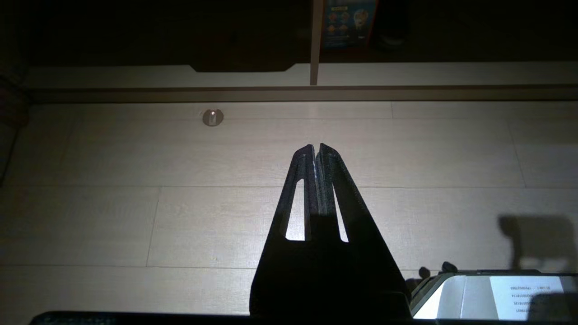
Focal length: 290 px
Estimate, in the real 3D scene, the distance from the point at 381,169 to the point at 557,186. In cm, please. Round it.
About 43 cm.
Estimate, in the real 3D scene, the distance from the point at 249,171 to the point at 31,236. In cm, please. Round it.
About 57 cm.
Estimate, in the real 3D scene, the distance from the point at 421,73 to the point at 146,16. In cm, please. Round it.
About 79 cm.
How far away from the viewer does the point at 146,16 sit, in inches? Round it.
Roughly 33 in.
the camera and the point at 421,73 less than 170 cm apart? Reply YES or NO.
YES
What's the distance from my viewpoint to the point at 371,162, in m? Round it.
It's about 0.76 m away.
